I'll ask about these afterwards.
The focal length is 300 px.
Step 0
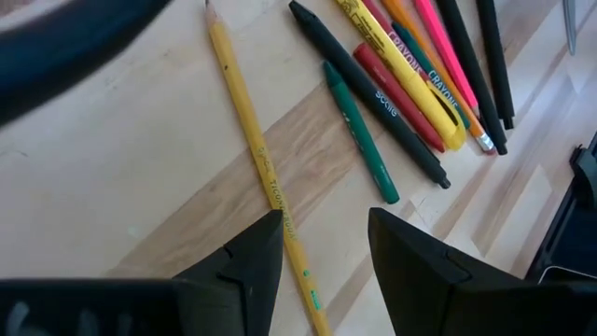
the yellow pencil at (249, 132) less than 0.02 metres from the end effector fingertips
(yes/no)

no

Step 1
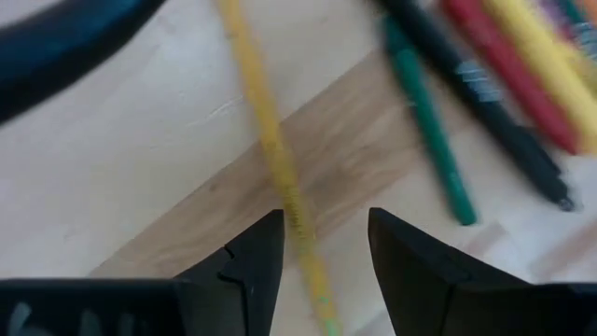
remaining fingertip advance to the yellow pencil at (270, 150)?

about 0.010 metres

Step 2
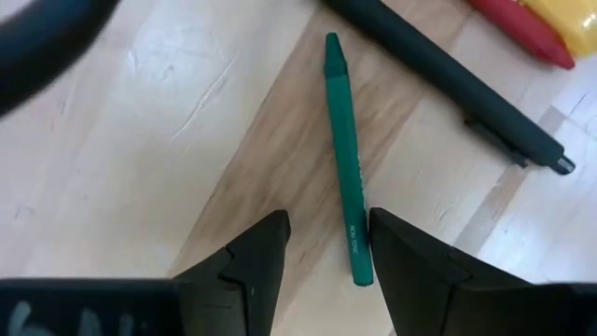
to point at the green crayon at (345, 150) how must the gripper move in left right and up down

right by 0.003 metres, then up by 0.030 metres

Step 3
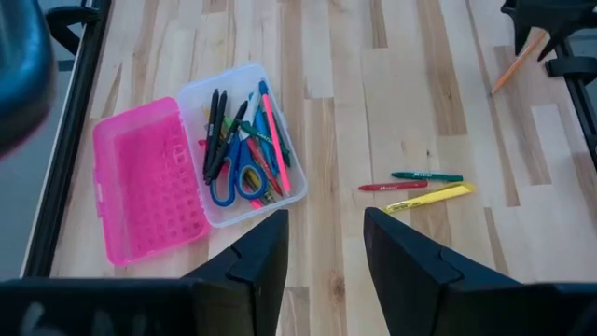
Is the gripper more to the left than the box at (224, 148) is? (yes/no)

no

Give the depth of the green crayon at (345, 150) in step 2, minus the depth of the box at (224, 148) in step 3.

-0.317 metres

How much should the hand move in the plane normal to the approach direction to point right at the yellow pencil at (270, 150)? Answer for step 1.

left by 0.021 metres, then up by 0.025 metres

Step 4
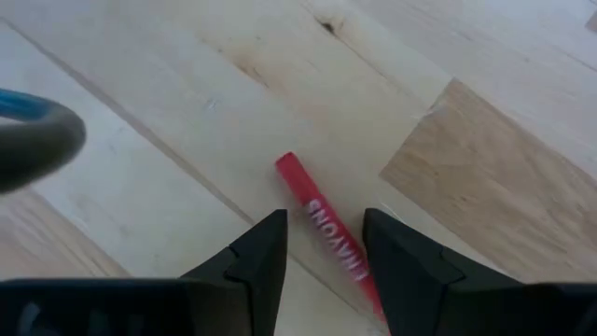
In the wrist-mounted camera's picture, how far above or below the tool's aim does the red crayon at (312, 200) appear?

up by 0.011 metres

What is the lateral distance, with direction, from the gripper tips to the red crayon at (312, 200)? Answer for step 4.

left by 0.006 metres

